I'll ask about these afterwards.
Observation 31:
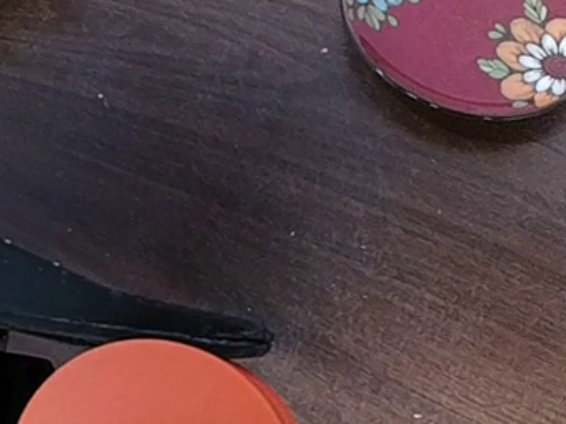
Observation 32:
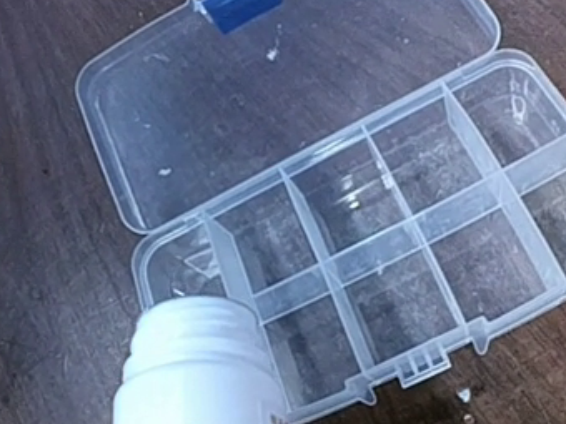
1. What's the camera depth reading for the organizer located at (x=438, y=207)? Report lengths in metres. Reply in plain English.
Measured from the camera, the organizer located at (x=438, y=207) is 0.136 metres away.
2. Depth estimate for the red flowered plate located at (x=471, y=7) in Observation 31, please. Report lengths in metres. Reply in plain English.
Seen from the camera, the red flowered plate located at (x=471, y=7) in Observation 31 lies at a depth of 0.317 metres.
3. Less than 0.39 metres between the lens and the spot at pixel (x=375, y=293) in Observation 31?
yep
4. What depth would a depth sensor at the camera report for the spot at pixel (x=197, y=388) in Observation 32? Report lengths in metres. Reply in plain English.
Along the camera's viewing axis, the spot at pixel (x=197, y=388) in Observation 32 is 0.089 metres out.
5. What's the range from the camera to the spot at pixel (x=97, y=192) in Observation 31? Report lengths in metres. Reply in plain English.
From the lens, the spot at pixel (x=97, y=192) in Observation 31 is about 0.322 metres away.
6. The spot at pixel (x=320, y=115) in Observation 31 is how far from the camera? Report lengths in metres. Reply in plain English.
The camera depth at the spot at pixel (x=320, y=115) in Observation 31 is 0.316 metres.
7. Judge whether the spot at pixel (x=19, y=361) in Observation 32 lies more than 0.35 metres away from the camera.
nope
